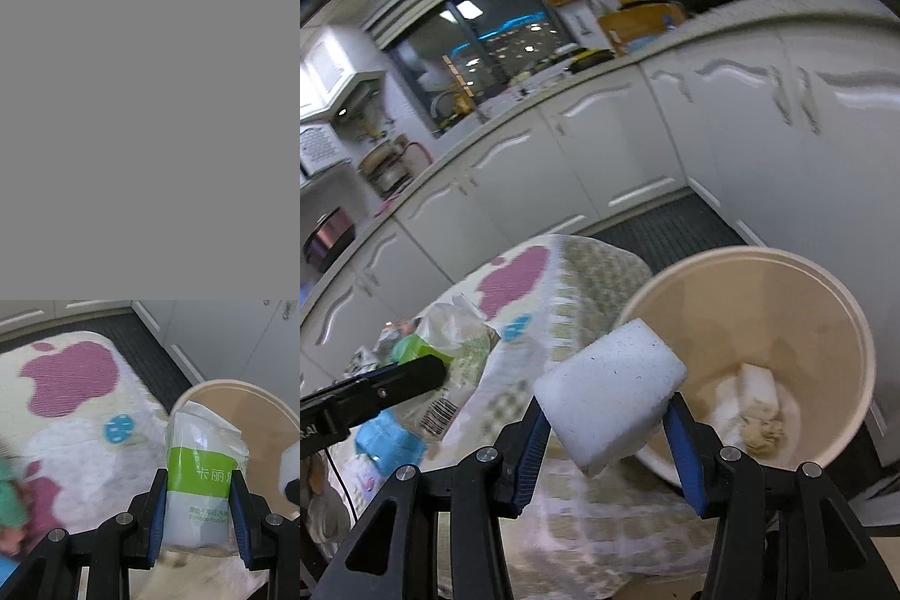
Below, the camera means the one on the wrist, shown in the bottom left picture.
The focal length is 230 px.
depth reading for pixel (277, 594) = 4.6 cm
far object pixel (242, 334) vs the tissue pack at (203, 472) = Pixel (242, 334)
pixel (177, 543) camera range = 10.1 cm
